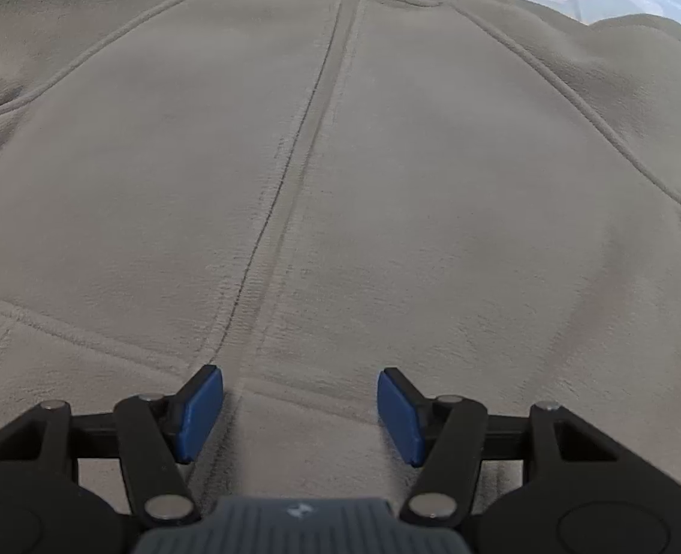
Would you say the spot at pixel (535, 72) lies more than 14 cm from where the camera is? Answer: yep
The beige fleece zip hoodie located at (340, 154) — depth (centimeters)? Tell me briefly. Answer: It's about 22.5 cm away.
